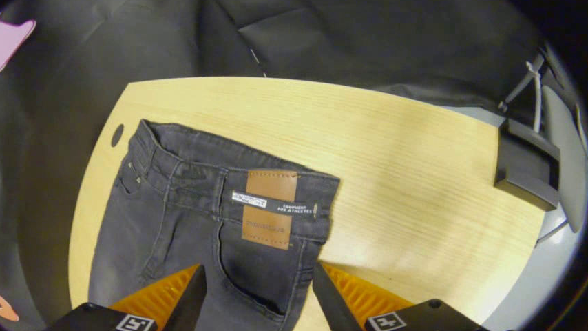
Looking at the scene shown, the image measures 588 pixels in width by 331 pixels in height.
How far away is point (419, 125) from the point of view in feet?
0.481

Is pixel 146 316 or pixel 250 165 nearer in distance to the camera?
pixel 146 316

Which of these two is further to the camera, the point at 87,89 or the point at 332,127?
the point at 87,89

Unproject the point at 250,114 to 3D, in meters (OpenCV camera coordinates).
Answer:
(-0.042, -0.058, 0.210)

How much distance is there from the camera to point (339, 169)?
0.520 ft

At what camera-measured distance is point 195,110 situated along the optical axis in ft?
0.820

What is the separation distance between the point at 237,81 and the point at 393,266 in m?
0.257

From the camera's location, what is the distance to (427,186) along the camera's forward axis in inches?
5.17

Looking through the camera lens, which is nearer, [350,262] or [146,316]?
[146,316]

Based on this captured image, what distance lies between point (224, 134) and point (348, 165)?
0.128 metres

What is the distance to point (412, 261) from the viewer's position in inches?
4.66

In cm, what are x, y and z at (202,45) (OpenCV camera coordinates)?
(-26.3, -42.9, 55.0)

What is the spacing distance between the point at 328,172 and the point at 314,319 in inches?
4.87

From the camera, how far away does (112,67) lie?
36.9cm

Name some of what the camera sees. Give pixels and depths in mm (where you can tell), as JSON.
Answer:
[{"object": "jeans", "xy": [202, 234], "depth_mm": 167}, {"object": "black box", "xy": [525, 165]}]

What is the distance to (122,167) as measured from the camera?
261mm

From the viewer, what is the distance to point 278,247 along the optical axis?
0.141 metres

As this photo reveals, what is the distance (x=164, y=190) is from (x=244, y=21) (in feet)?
2.286
